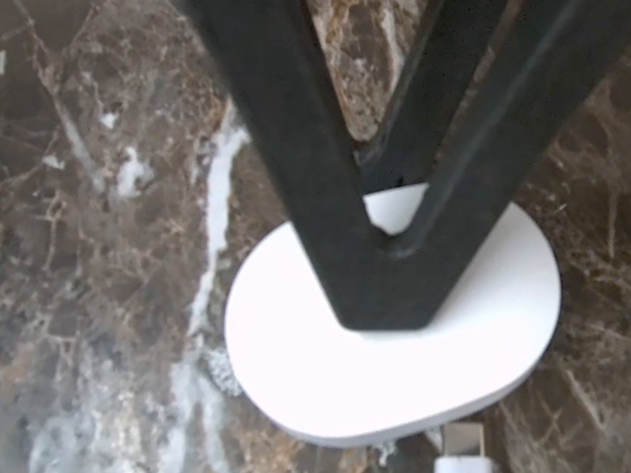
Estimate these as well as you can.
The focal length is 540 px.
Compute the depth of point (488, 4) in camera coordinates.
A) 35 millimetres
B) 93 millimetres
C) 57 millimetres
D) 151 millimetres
B
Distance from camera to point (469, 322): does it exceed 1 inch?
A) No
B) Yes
B
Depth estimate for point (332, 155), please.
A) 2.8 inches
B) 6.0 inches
A
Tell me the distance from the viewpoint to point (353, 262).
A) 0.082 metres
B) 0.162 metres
A
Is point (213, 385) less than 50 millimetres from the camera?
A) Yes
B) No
B
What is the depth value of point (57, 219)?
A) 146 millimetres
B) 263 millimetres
A
